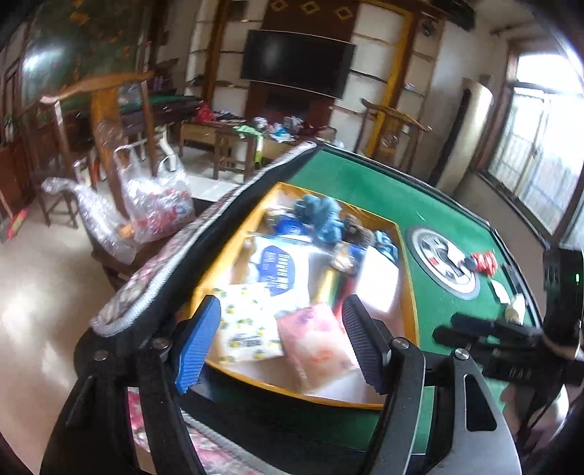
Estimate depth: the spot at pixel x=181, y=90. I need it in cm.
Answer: approximately 242.4 centimeters
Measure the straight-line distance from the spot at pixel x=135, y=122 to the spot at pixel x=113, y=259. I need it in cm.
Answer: approximately 118.9 centimeters
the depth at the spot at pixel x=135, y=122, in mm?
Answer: approximately 1152 millimeters
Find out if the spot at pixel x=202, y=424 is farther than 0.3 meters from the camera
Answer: no
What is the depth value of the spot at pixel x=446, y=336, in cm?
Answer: approximately 12.7 centimeters
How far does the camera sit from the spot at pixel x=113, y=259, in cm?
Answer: approximately 50.9 centimeters
